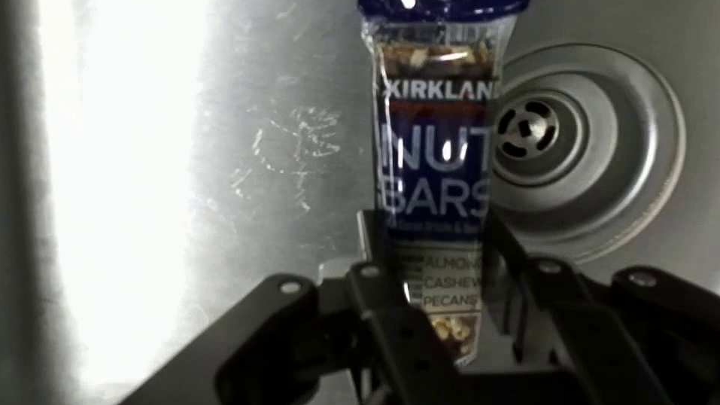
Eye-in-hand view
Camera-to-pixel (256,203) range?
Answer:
10.7 in
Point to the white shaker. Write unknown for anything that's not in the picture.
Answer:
unknown
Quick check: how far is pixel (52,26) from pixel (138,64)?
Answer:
1.5 in
